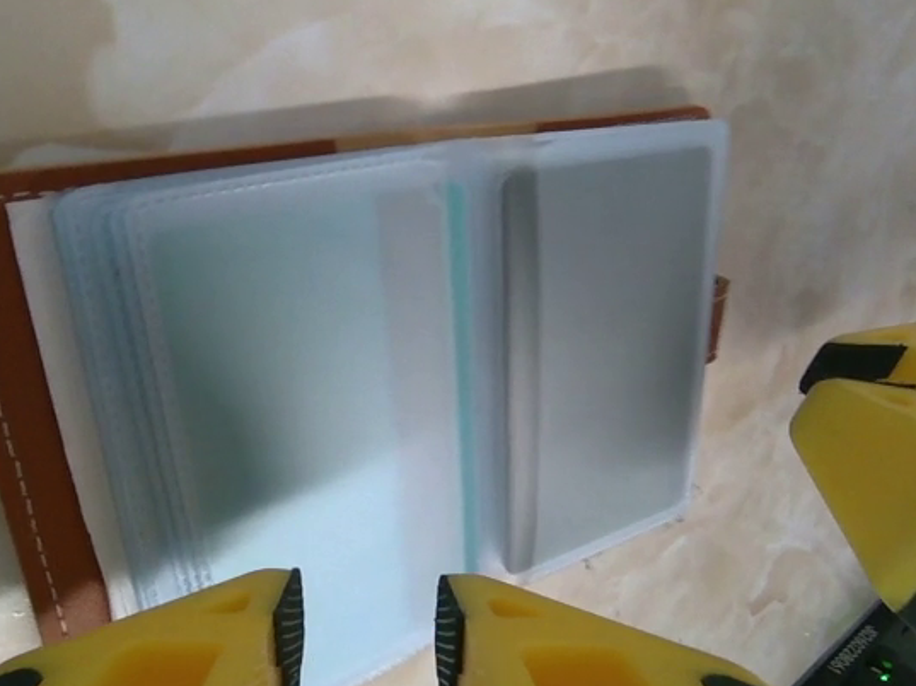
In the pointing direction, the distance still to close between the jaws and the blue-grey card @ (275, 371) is 1.9 cm.
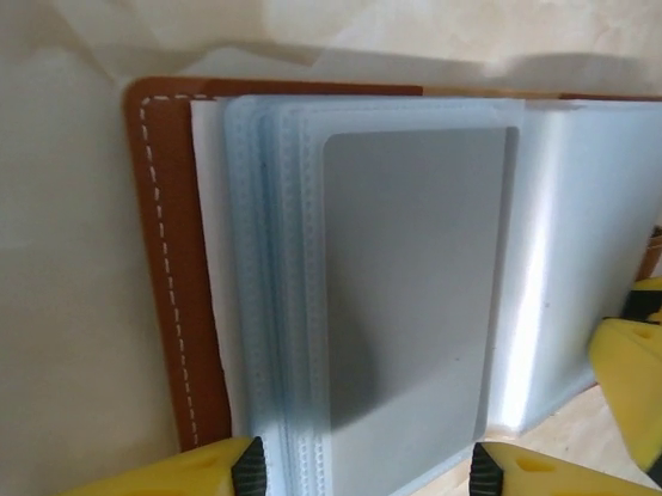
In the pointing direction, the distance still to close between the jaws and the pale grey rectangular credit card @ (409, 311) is 1.9 cm.
